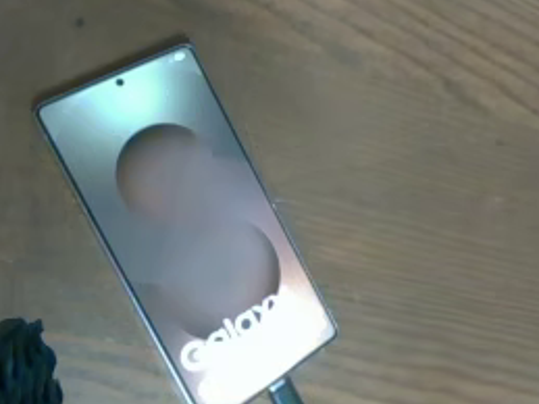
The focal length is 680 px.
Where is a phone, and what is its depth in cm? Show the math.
Position in the image: (142, 138)
Endpoints: (109, 73), (270, 383)
Apparent size = sqrt((270 - 109)**2 + (383 - 73)**2) = 349 px
Actual size ~ 16.1 cm
Distance from the camera = focal length * actual size / apparent size = 680 * 16.1 / 349 = 31.4 cm
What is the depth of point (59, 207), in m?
0.290
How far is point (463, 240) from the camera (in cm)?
39.9
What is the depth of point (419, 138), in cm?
39.6
